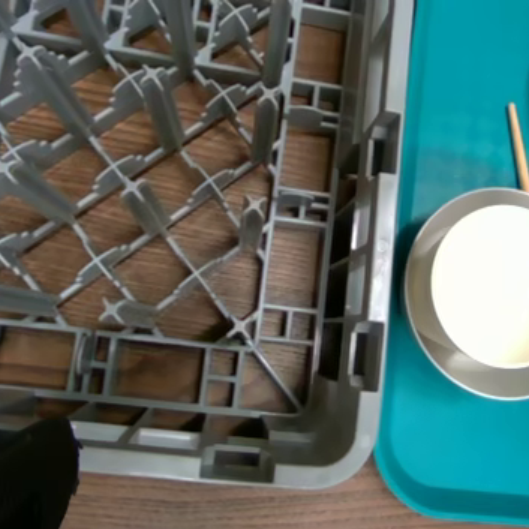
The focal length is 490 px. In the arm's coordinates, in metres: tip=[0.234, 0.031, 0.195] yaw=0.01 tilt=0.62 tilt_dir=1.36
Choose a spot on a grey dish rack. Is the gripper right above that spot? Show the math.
Grey dish rack: at (280, 435)
Where the gripper would land: (257, 375)
Gap right in the picture ≈ 0.010 m
Gap up in the picture ≈ -0.025 m
Picture right, in the arm's axes = (cos(yaw), sin(yaw)) = (cos(0.01), sin(0.01)) = (1.000, 0.010)
Picture up, in the arm's axes = (-sin(yaw), cos(yaw)) = (-0.010, 1.000)
Move = gap right × picture right + gap up × picture up = 0.010 × (1.000, 0.010) + (-0.025) × (-0.010, 1.000) = (0.010, -0.025) m
New position = tip + move = (0.234, 0.031) + (0.010, -0.025) = (0.244, 0.006) m
Distance to move = √(0.010² + (-0.025)²) = 0.027 m
Lined up (within 0.02 m)? 0.027 ≥ 0.02, so no
